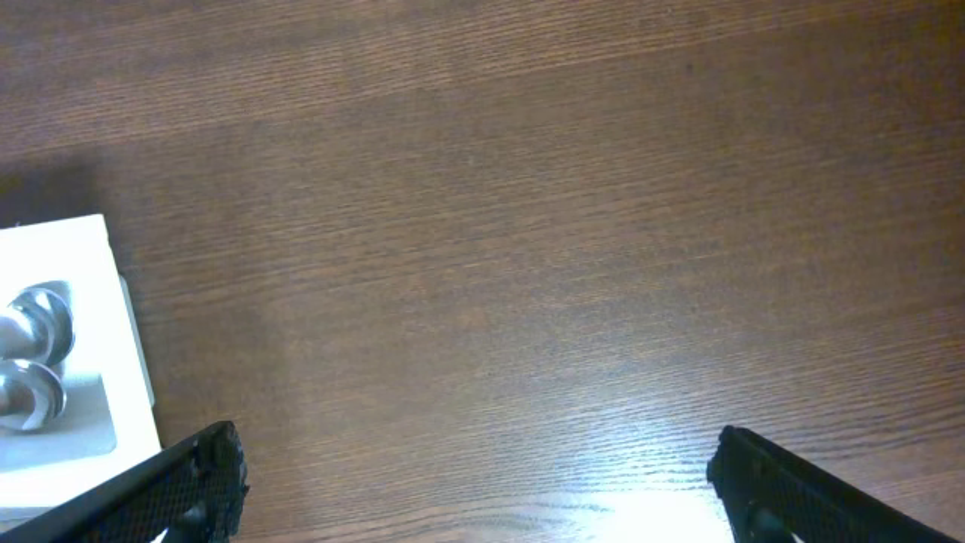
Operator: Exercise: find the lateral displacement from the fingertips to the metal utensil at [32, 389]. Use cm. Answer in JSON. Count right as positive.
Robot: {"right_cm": -22.9}
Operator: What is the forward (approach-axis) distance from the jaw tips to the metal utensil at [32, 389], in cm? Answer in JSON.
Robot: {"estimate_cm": 12.7}
